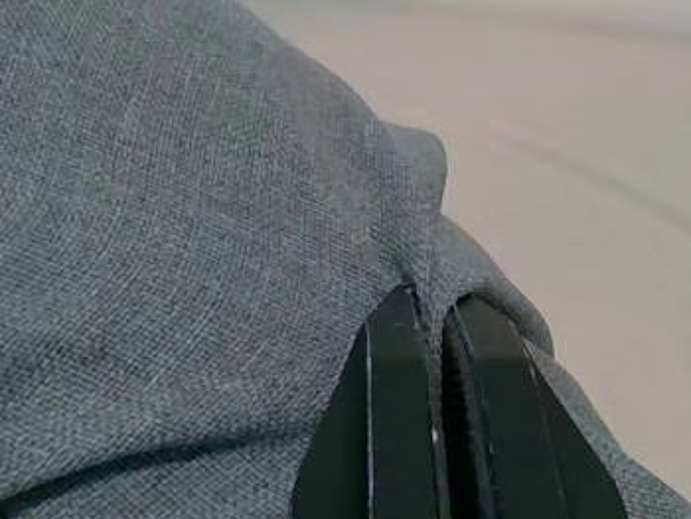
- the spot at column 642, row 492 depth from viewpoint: 0.100 metres
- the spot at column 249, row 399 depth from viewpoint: 0.100 metres
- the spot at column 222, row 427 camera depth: 0.097 metres
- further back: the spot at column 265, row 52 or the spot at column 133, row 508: the spot at column 265, row 52
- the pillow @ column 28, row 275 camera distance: 0.096 metres
